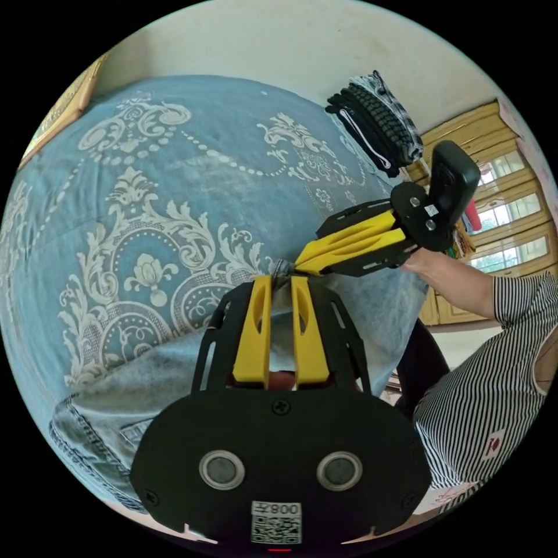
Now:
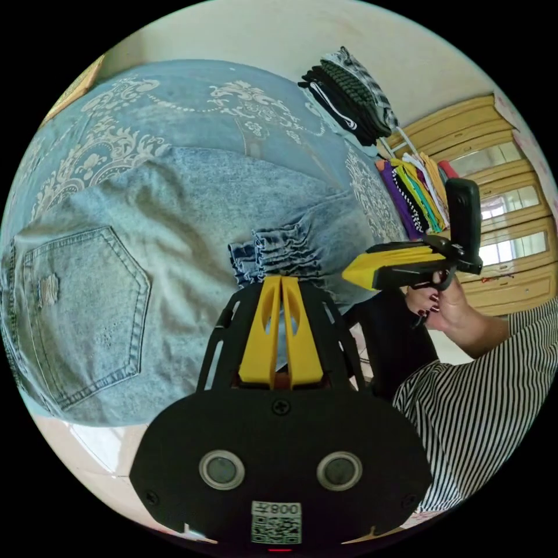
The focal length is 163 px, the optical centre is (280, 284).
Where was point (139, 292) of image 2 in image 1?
hidden
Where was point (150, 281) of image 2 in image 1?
hidden
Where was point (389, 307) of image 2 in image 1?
[418, 343]
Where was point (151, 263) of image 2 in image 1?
hidden
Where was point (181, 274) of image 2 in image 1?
hidden
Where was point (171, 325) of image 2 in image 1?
hidden
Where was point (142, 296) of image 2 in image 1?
hidden
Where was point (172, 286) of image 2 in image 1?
hidden
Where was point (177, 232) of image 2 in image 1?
hidden
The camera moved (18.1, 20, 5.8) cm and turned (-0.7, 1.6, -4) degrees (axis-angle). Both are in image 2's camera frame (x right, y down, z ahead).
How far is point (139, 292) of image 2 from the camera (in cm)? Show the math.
Match in image 1: hidden, so can't triangulate
Depth by eye ~ 15.7 cm
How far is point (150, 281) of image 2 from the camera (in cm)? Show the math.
Match in image 1: hidden, so can't triangulate
Depth by eye ~ 16.5 cm
